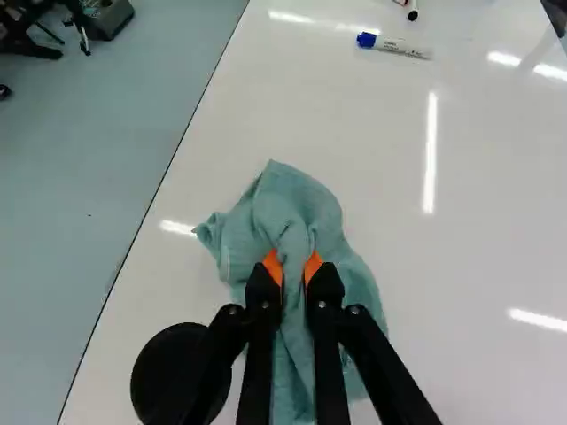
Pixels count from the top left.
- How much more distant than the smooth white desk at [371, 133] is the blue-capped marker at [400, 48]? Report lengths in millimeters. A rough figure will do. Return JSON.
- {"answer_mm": 51}
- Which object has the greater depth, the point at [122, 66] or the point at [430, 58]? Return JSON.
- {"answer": "point at [122, 66]"}
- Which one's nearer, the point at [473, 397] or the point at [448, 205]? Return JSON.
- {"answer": "point at [473, 397]"}
